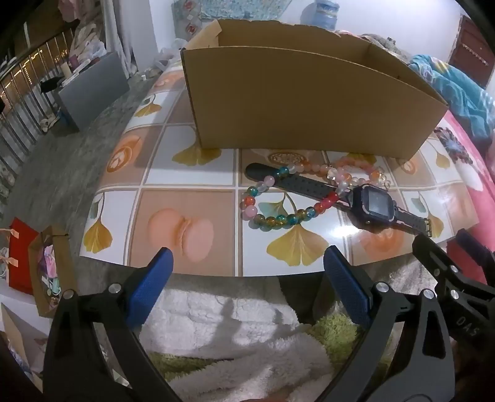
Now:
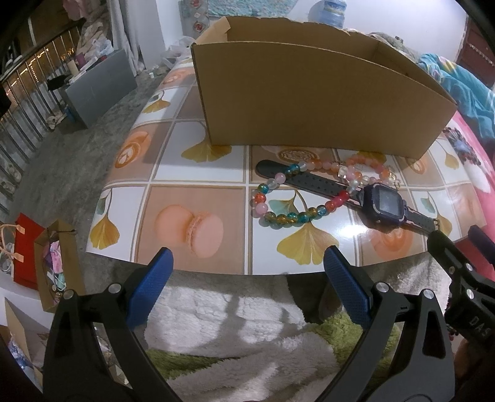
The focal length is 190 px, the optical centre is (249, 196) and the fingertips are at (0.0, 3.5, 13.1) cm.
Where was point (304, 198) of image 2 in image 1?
[294, 201]
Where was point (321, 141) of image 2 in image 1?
[311, 144]
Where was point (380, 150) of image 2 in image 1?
[371, 151]
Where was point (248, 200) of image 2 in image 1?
[237, 203]
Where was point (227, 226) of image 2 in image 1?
[217, 229]
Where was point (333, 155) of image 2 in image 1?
[322, 157]
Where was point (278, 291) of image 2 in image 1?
[271, 292]
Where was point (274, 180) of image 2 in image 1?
[263, 183]
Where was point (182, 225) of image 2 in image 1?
[173, 229]
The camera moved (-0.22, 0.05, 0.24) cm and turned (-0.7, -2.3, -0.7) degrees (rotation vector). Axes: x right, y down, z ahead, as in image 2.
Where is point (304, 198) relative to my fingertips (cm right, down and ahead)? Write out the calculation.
Same point in image 1: (294, 201)
Lens distortion: small
Without the rotation = (294, 201) rotated by (0.7, 2.3, 0.7) degrees = (302, 199)
Shift in x = 302 − 304 = -2 px, too small to triangulate
Estimated depth ≈ 16.9 cm
Right of the camera ≈ 5.1 cm
Down from the camera ≈ 0.2 cm
From the fingertips = (right, down, depth) − fingertips = (5.1, 0.2, 16.9) − (0.0, 3.5, 13.1) = (5.1, -3.3, 3.8) cm
Between the fingers? no
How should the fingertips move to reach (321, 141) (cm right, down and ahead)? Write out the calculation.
Same point in image 1: (311, 144)
Lens distortion: small
Without the rotation = (311, 144) rotated by (0.7, 2.3, 0.7) degrees = (320, 142)
Shift in x = 320 − 321 = -1 px, too small to triangulate
Estimated depth ≈ 19.1 cm
Right of the camera ≈ 7.9 cm
Down from the camera ≈ -6.0 cm
From the fingertips = (right, down, depth) − fingertips = (7.9, -6.0, 19.1) − (0.0, 3.5, 13.1) = (7.9, -9.5, 6.0) cm
Between the fingers? no
